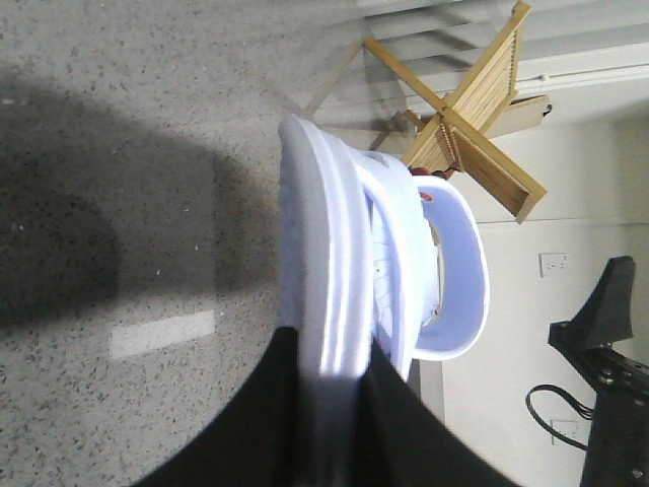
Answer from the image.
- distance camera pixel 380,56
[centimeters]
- 86.8 cm
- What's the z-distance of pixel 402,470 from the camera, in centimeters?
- 6.5 cm
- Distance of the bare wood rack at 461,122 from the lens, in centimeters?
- 81.2 cm
